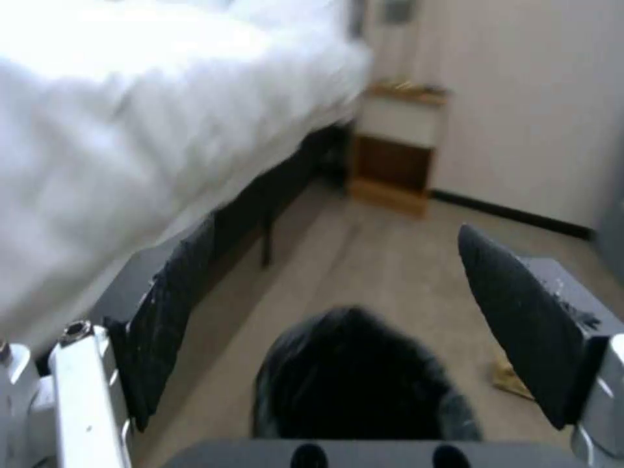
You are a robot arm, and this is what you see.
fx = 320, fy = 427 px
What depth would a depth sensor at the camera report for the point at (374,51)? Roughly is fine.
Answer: approx. 6 ft
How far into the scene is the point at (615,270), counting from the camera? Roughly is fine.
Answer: approx. 5 ft
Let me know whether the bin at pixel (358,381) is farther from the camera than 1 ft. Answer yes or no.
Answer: yes
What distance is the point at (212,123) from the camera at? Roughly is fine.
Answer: approx. 2 ft
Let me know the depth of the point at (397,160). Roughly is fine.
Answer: approx. 6 ft
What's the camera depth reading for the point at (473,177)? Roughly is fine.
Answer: approx. 6 ft
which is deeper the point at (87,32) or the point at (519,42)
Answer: the point at (519,42)
